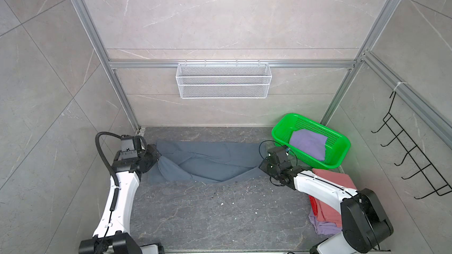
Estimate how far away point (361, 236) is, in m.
0.441
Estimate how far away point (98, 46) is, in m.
0.849
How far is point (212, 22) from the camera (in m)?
0.804
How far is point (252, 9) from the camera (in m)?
0.771
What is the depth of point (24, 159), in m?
0.558
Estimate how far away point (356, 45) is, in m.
0.881
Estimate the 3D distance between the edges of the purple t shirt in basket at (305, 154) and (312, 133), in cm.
15.3
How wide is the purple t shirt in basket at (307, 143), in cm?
19.2
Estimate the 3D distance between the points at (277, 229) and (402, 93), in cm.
70.3
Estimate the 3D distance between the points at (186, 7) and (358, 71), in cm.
84.8
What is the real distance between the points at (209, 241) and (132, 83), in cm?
86.8
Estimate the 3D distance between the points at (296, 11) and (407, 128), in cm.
61.4
